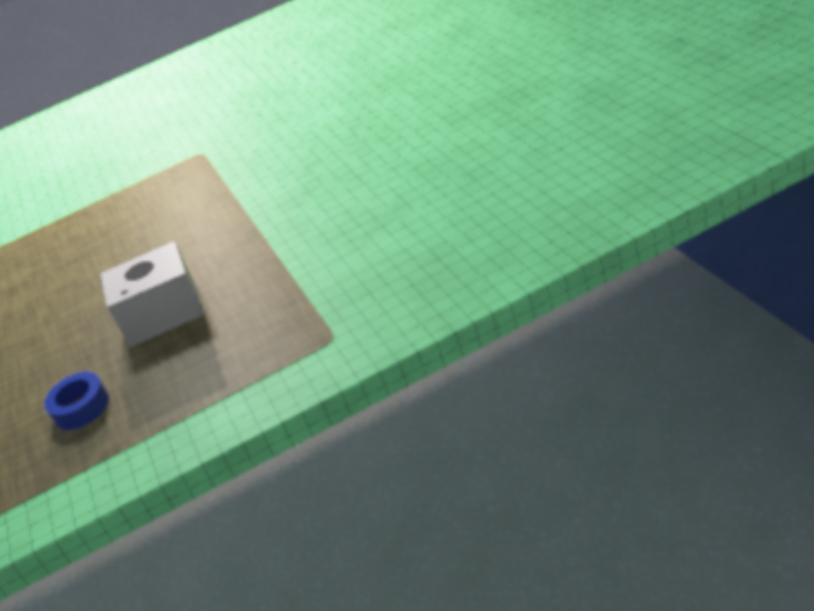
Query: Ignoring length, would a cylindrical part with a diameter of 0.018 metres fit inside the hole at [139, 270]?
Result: Yes
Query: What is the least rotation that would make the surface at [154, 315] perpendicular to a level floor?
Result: About 0 degrees
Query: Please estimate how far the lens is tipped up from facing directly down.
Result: About 52 degrees
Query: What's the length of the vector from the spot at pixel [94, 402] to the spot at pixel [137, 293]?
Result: About 0.106 metres
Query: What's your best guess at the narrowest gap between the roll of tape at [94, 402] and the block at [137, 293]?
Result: About 0.051 metres
